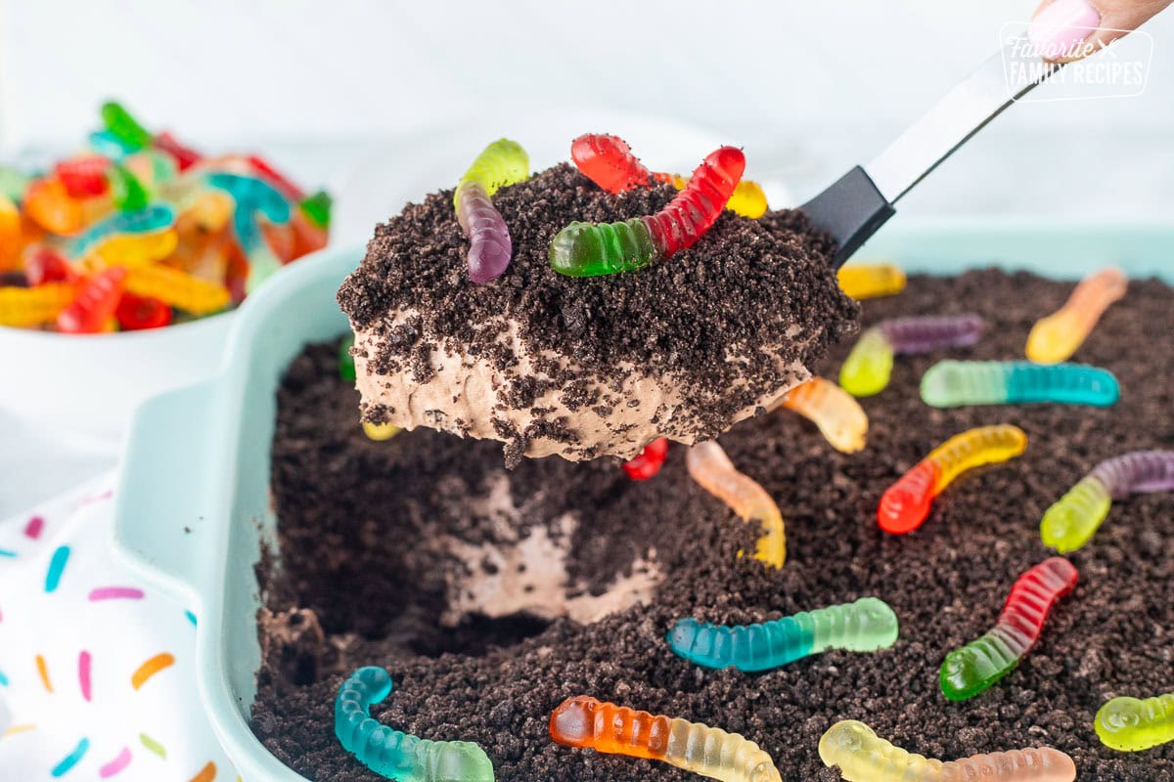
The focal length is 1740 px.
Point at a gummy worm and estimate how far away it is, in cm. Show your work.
Pixel: (786, 635)
Endpoints: (673, 650), (896, 624)
Size in pixels = √((896 - 673)² + (650 - 624)²) = 225 px
Real size ≈ 5.0 cm
Depth = focal length · real size / size in pixels = 1740 · 5.0 / 225 = 38.7 cm
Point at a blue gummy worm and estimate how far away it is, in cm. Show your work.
Pixel: (1015, 385)
Endpoints: (922, 382), (1119, 387)
Size in pixels = √((1119 - 922)² + (387 - 382)²) = 197 px
Real size ≈ 5.3 cm
Depth = focal length · real size / size in pixels = 1740 · 5.3 / 197 = 46.8 cm
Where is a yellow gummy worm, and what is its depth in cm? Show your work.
Pixel: (740, 498)
Endpoints: (695, 446), (786, 560)
Size in pixels = √((786 - 695)² + (560 - 446)²) = 146 px
Real size ≈ 3.6 cm
Depth = focal length · real size / size in pixels = 1740 · 3.6 / 146 = 42.9 cm
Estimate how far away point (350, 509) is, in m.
0.463
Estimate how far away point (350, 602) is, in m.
0.451
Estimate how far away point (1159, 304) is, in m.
0.510
